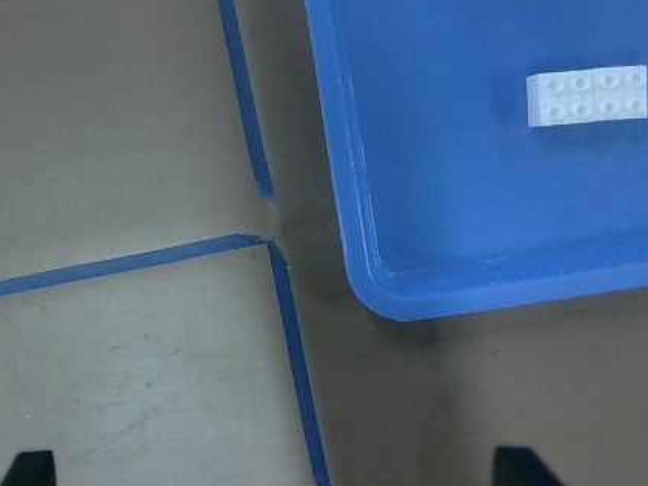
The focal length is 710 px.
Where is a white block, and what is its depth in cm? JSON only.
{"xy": [596, 94], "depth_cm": 43.2}
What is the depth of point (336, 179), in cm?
42.9
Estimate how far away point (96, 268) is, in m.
0.472
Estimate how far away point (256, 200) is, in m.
0.465
